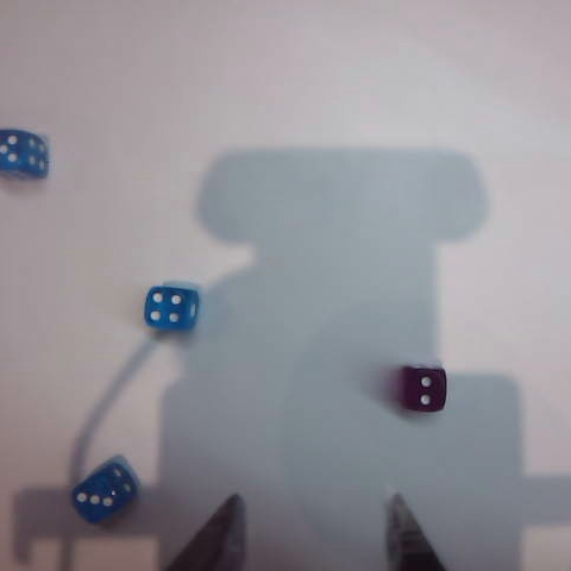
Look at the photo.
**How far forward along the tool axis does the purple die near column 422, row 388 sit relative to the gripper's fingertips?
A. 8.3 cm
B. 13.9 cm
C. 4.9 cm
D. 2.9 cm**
C

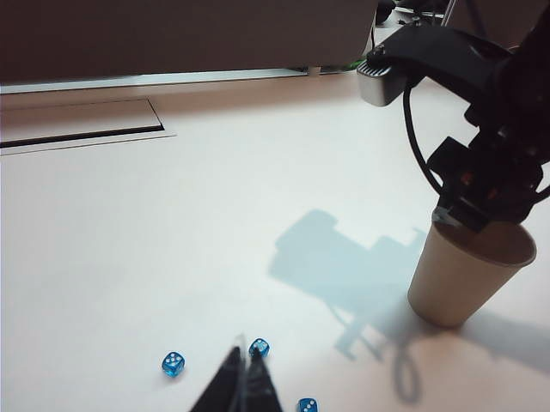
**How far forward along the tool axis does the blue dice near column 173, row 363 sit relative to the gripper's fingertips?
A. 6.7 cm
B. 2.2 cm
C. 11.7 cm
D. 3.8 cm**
C

